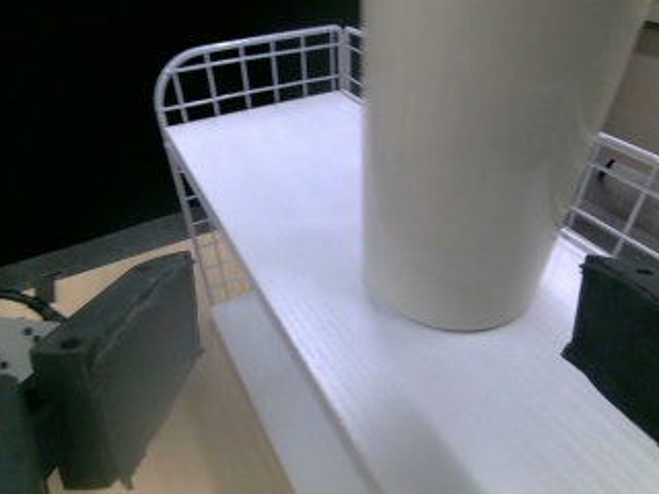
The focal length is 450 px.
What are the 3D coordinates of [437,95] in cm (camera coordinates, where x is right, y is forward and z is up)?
(3.0, 12.3, 4.2)

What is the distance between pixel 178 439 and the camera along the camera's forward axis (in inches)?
14.16

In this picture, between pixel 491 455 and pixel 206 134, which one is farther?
pixel 206 134

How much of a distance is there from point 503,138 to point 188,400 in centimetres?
35.2

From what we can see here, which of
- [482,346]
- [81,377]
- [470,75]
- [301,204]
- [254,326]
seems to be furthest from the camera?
[254,326]

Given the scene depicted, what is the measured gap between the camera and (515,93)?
115 mm

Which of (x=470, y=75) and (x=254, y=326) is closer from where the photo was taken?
(x=470, y=75)

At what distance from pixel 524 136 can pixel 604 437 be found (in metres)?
0.099

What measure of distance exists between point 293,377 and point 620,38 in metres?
0.334

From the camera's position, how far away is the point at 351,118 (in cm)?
33.7

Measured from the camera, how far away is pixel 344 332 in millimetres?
176

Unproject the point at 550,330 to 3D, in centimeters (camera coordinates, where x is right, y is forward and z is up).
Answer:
(8.8, 17.3, -3.3)

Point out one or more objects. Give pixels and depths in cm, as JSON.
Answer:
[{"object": "tumbler", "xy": [476, 155], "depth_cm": 12.8}]

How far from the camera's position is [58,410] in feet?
0.208

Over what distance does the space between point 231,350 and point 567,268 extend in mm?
298

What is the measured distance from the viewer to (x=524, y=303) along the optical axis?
174 millimetres

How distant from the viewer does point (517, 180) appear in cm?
13.1

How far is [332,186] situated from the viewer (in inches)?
10.31
